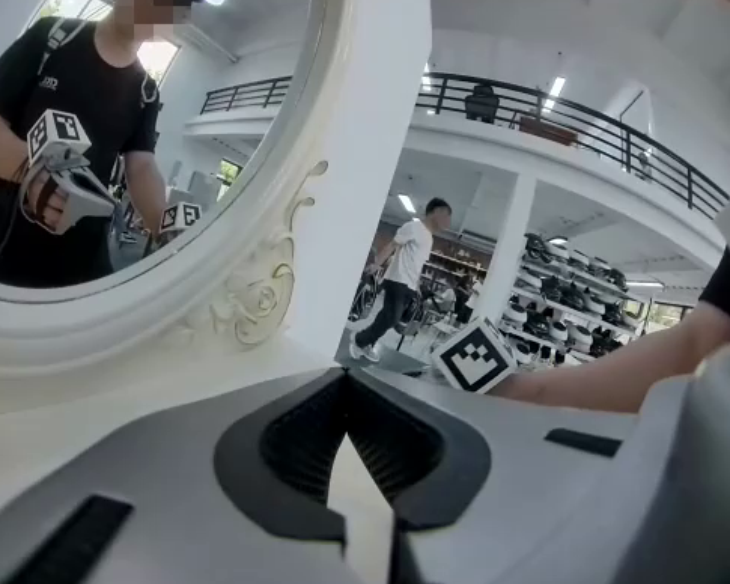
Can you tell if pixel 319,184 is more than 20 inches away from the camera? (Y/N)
N
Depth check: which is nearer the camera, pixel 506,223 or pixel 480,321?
It's pixel 480,321.
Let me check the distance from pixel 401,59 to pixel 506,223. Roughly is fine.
~85 inches
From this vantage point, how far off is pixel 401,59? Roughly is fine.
17 inches from the camera.
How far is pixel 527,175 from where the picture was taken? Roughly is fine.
It's 76 inches away.
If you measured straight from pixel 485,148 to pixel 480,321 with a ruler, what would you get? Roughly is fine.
I'd say 106 inches.
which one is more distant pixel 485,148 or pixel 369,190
Probably pixel 485,148.
